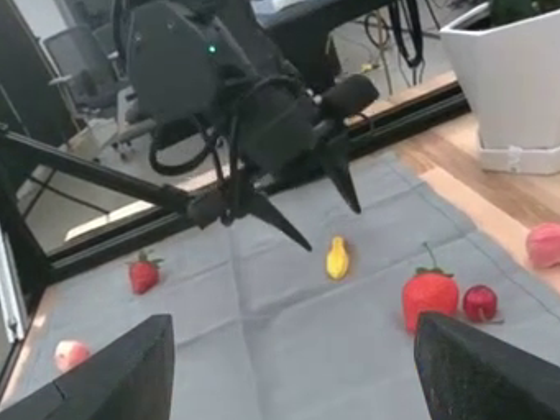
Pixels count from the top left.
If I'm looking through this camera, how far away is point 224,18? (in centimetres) ~39.1 centimetres
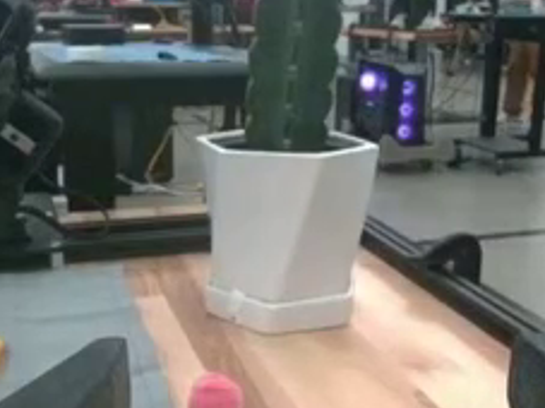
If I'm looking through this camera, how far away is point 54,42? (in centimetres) ~146.5 centimetres
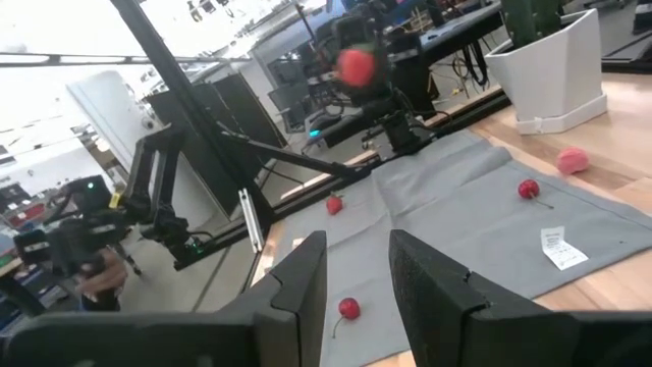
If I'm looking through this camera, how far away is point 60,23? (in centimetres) ~303.2 centimetres
